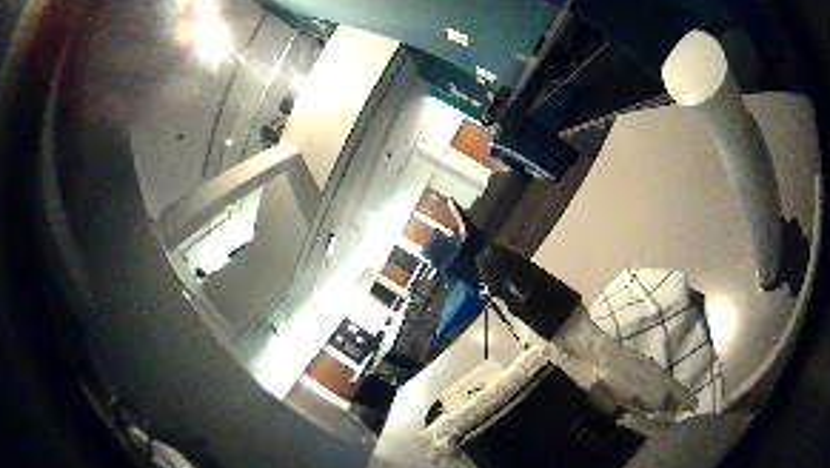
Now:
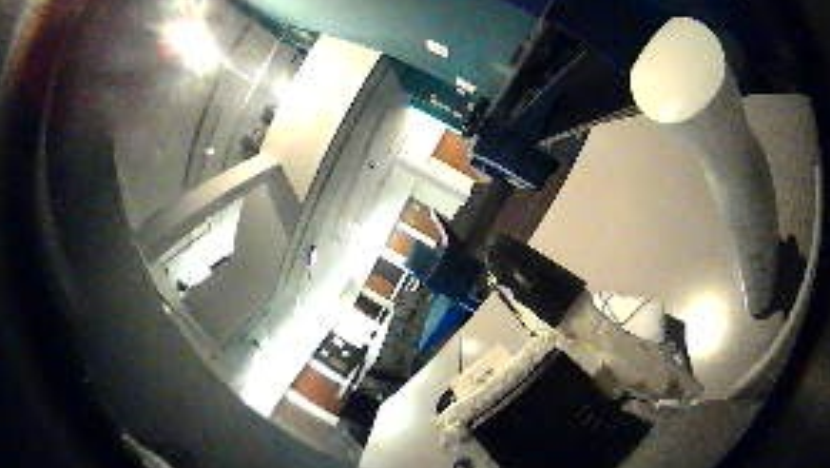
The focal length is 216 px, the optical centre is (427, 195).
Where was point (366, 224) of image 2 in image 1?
[383, 212]
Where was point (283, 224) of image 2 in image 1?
[303, 212]
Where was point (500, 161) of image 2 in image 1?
[520, 150]
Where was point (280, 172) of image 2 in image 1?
[300, 161]
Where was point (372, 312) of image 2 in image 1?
[388, 300]
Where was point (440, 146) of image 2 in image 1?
[459, 136]
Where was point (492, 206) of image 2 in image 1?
[510, 197]
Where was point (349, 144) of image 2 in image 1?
[368, 133]
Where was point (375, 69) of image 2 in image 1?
[394, 59]
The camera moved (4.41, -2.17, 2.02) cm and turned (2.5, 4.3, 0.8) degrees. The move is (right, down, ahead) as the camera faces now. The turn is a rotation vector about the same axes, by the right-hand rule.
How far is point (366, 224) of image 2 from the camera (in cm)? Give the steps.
Match in image 1: (383, 212)
Lens distortion: small
With the camera's turn undone = (383, 212) rotated by (-2.5, -4.3, -0.8) degrees = (366, 223)
Shift in y = 223 - 224 = -1 px, too small to triangulate
Estimated depth ≈ 606.5 cm
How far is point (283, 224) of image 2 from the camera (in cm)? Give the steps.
Match in image 1: (303, 212)
Lens distortion: too large to triangulate
Estimated depth ≈ 351.4 cm
